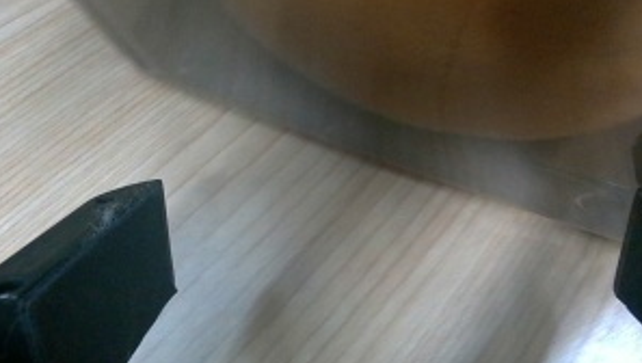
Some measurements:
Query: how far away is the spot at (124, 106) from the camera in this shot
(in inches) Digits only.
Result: 5.9
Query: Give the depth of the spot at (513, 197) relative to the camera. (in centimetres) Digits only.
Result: 12.8
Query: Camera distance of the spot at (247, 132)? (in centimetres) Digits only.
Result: 14.3
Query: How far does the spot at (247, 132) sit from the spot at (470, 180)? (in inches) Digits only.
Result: 2.6
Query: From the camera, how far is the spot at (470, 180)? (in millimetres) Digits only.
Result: 131
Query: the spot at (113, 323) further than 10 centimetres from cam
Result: No
